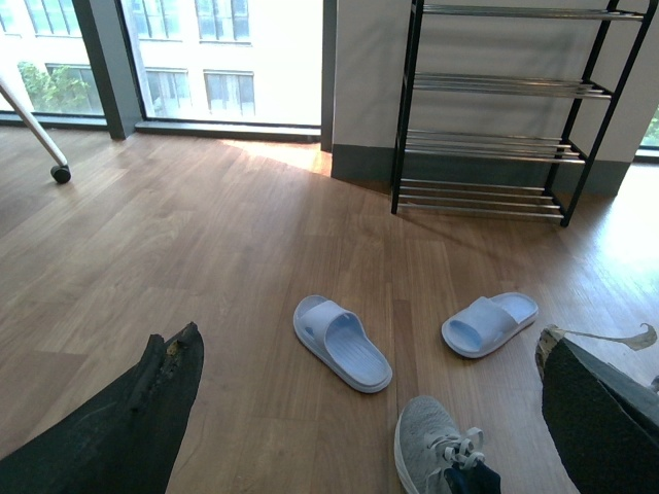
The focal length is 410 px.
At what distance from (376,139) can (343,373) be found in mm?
807

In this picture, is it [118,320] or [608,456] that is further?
[118,320]

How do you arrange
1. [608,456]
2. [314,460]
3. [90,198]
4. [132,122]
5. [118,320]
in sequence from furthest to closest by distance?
[132,122] > [90,198] > [118,320] > [314,460] > [608,456]

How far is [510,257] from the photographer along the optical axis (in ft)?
3.284

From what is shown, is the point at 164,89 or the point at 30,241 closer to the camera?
the point at 30,241

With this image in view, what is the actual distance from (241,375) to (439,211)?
0.751 m

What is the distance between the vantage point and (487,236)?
1086mm

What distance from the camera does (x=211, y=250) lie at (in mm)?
1008

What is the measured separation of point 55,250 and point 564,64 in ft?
4.605

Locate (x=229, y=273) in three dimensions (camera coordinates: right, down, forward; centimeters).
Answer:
(-22.6, 4.6, 93.3)

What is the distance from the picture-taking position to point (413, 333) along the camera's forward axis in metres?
0.794

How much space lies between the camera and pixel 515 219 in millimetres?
1164

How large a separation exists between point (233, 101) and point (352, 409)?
1441mm

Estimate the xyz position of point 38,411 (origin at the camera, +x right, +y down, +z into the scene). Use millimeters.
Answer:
(-459, 250, 643)

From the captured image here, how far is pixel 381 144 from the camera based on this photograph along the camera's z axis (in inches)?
49.96

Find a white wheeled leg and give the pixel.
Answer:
(36, 128)

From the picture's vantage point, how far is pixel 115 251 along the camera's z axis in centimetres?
100.7

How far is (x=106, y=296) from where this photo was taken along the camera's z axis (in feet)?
2.838
